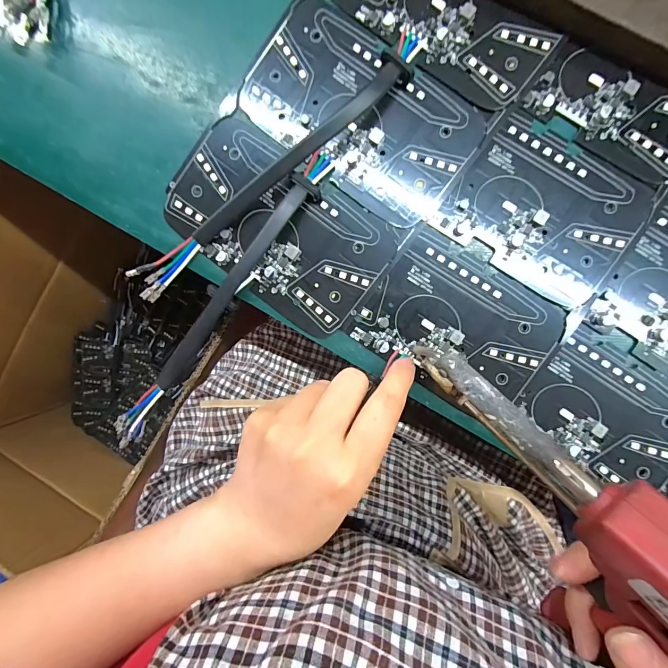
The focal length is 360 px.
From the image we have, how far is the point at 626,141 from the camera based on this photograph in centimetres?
19.9

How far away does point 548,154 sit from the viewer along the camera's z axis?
0.665 feet

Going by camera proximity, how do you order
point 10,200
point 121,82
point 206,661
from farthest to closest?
point 10,200 > point 121,82 > point 206,661

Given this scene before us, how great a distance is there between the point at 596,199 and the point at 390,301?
0.410ft

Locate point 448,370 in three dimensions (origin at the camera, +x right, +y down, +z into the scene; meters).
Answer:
(0.056, 0.018, 0.179)

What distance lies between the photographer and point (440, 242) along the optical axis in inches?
8.27

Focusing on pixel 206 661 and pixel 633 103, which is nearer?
pixel 206 661

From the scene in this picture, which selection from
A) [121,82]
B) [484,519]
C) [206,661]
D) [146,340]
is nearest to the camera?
[206,661]

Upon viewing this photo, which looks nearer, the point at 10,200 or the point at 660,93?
the point at 660,93

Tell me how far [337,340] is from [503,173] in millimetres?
134

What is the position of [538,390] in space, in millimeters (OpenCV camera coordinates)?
(118, 33, 211)

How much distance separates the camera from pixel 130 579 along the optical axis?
0.194m

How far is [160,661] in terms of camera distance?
0.463ft

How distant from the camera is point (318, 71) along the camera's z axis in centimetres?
20.9

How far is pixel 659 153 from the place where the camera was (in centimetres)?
19.7

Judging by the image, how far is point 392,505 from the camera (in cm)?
26.1

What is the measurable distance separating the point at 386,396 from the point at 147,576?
0.158 m

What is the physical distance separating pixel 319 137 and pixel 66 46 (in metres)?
0.173

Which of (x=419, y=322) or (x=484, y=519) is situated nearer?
(x=419, y=322)

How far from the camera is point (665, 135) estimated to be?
0.645ft

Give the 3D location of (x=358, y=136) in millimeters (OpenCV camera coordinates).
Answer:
(14, -114, 209)

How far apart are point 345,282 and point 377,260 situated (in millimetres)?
23

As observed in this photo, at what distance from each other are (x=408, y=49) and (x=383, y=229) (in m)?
0.100
